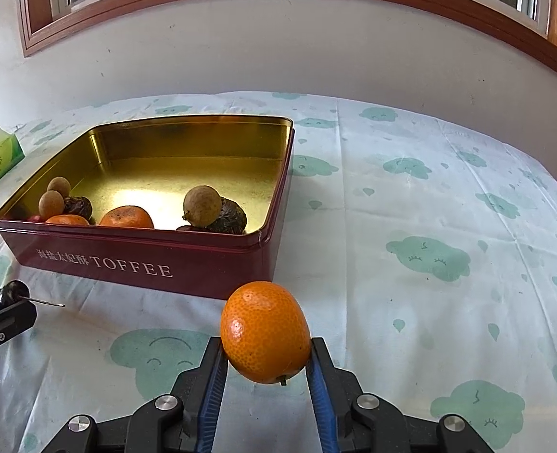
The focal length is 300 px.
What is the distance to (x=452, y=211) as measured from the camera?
0.26 metres

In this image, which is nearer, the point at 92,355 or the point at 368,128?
the point at 92,355

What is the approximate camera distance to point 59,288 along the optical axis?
172mm

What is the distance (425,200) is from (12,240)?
373 millimetres

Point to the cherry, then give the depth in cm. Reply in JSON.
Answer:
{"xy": [13, 291], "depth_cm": 13.2}

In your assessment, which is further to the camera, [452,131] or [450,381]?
[452,131]

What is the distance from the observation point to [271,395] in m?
0.13

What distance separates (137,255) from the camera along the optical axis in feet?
0.51

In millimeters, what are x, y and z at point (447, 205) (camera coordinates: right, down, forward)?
(169, -26, 263)

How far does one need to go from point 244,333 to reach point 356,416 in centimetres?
4.8

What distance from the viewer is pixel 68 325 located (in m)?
0.15

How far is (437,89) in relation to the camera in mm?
534

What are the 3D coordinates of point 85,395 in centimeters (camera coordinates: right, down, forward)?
(-10.6, 8.8, 11.6)

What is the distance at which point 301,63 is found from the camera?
568 millimetres

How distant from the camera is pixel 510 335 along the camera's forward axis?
151 millimetres

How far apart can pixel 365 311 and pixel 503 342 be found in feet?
0.35

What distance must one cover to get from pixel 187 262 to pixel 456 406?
0.17m

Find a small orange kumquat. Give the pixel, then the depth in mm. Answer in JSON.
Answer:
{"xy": [265, 331], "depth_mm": 97}

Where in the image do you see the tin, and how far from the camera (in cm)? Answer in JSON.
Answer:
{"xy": [152, 264], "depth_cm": 15.9}

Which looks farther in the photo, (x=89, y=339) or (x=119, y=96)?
(x=119, y=96)
